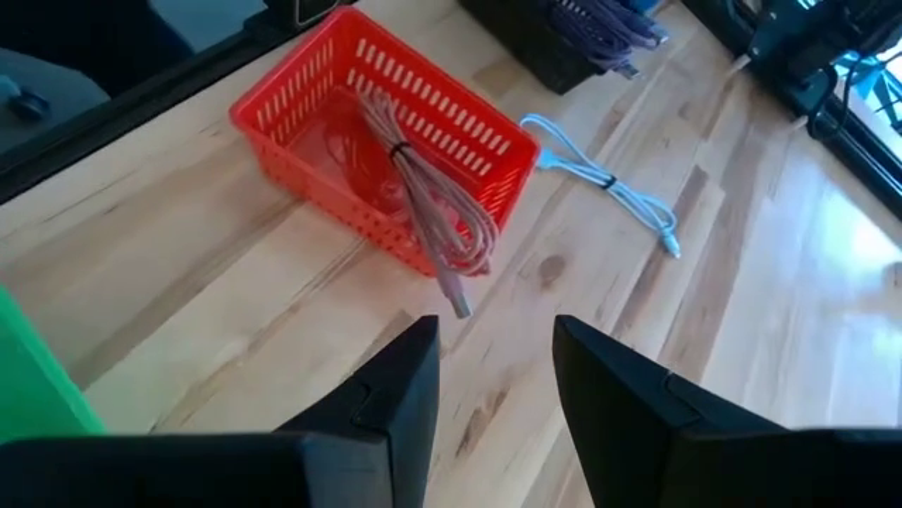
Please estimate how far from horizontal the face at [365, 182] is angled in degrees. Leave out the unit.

1

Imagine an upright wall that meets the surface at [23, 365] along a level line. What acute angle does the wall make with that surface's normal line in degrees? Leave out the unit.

43

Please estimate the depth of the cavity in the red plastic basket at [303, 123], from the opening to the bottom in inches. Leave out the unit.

2.2

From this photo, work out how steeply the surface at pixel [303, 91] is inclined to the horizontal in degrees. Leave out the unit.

80

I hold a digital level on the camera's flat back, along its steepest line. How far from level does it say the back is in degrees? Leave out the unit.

30

